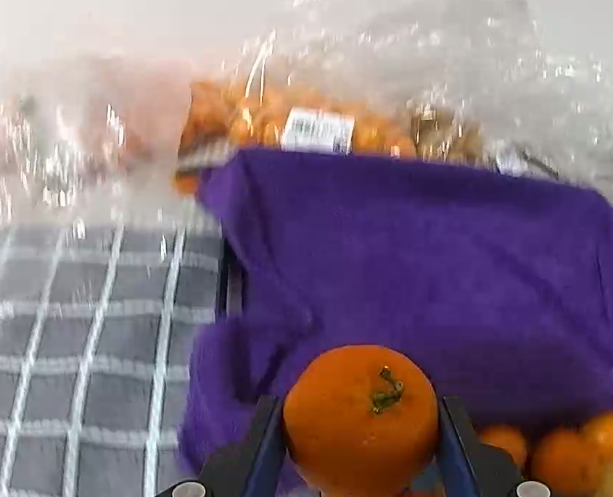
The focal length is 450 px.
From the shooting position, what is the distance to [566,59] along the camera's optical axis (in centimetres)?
37.5

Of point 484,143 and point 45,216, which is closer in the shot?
point 45,216

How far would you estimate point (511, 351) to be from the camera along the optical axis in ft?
0.836

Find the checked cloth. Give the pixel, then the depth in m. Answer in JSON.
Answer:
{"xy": [4, 408], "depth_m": 0.195}

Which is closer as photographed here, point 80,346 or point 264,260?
point 80,346

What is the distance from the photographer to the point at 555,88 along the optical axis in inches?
15.42

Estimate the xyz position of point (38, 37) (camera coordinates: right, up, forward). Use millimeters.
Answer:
(-292, 232, 376)

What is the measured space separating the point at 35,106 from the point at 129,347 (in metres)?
0.209

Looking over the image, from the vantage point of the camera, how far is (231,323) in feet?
0.703

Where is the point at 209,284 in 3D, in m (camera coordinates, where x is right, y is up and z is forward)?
(-0.060, -0.021, 0.271)

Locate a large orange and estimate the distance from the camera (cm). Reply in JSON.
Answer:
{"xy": [361, 421], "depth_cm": 9.8}

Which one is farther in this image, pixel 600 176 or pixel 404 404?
pixel 600 176

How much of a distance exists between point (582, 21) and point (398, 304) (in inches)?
16.43

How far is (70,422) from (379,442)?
17.7 cm

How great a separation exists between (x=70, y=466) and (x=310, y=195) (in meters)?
0.238

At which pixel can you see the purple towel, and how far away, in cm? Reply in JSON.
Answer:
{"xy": [439, 285], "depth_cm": 28.8}

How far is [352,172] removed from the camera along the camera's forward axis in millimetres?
330

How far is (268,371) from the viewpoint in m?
0.222

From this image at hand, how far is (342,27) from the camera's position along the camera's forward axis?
1.248ft

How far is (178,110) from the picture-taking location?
1.078ft
